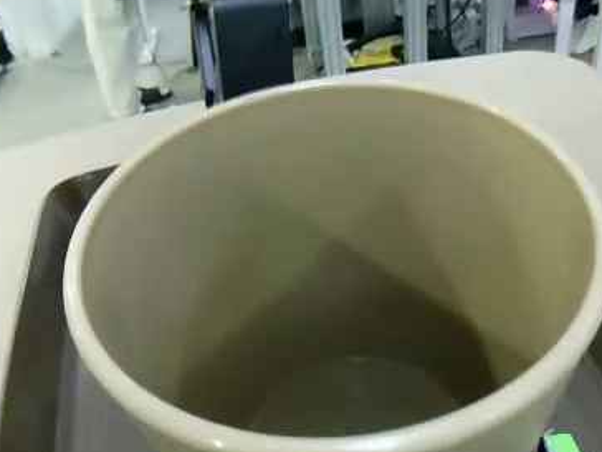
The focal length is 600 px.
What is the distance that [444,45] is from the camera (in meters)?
2.05

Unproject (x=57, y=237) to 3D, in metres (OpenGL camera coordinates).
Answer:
(-0.151, -0.006, -0.353)

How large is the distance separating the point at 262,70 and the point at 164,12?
10.391 feet

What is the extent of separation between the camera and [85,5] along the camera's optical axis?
2.09 m

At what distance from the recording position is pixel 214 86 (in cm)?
23.0

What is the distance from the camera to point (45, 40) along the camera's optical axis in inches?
123.48

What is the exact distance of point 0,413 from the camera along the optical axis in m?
0.24

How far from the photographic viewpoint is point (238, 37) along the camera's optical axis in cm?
21.7

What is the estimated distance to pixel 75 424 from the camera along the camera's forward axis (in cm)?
25.9

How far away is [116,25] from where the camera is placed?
212.9 cm

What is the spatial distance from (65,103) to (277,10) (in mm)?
2667

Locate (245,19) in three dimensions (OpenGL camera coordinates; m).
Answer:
(-0.021, 0.077, -0.217)

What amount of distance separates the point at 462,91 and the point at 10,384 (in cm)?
38.7

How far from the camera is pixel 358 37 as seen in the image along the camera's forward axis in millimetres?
2359

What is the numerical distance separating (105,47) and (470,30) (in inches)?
53.79

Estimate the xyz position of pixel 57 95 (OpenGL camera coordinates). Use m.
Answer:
(-1.176, 0.629, -2.699)
